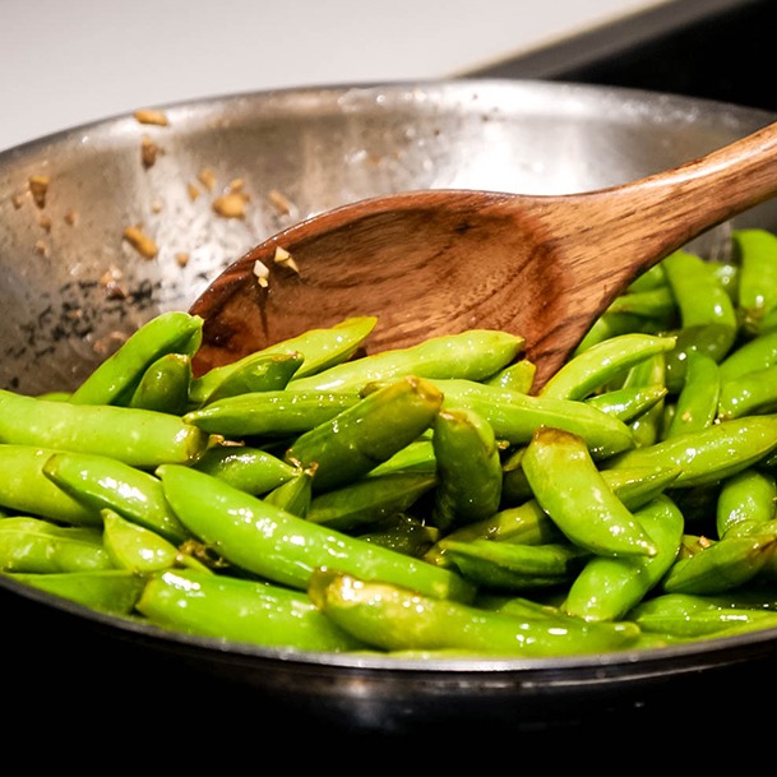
**What's the end-to-end length of the curved pea pod seen at [452, 621]? No need to be exact.**
Roughly 0.07m at its longest.

